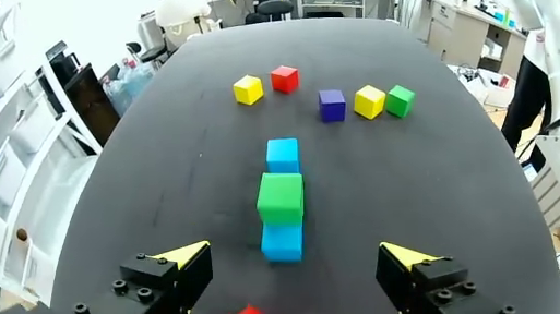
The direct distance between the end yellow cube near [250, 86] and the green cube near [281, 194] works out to 20.7 centimetres.
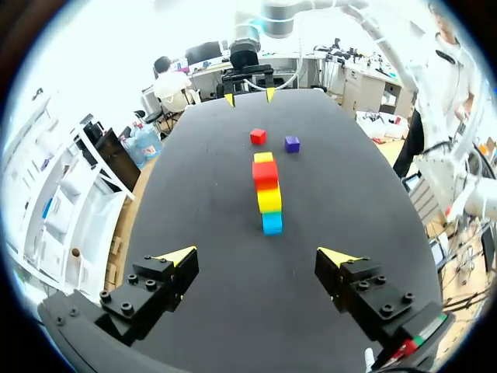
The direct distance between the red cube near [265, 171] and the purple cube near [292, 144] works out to 20.4 centimetres.
